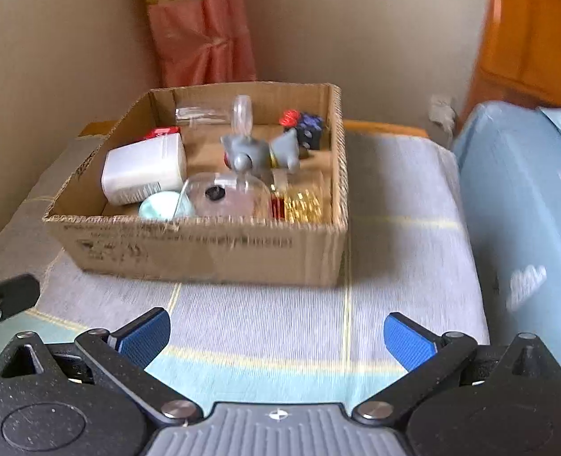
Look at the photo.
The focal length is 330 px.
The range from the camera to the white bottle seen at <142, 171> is 29.7 cm.
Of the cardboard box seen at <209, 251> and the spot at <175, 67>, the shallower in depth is the cardboard box seen at <209, 251>.
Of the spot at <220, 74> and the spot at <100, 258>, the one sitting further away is the spot at <220, 74>.
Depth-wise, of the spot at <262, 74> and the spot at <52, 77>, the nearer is the spot at <52, 77>.
